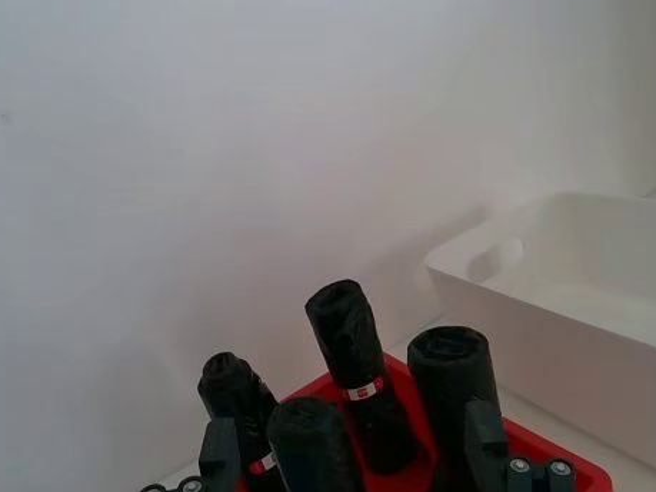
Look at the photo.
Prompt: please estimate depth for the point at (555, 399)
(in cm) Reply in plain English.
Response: In camera coordinates, the point at (555, 399) has a depth of 44.6 centimeters.

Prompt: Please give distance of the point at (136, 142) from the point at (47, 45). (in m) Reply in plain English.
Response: The point at (136, 142) and the point at (47, 45) sit about 0.096 meters from each other.

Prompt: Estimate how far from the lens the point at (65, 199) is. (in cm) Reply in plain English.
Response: The distance from the camera to the point at (65, 199) is 44.9 centimeters.

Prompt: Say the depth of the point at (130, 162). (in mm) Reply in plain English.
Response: The z-distance from the camera to the point at (130, 162) is 468 millimeters.

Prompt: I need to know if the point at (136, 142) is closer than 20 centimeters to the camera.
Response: No.

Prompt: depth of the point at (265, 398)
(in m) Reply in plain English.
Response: Relative to the camera, the point at (265, 398) sits at a depth of 0.367 meters.

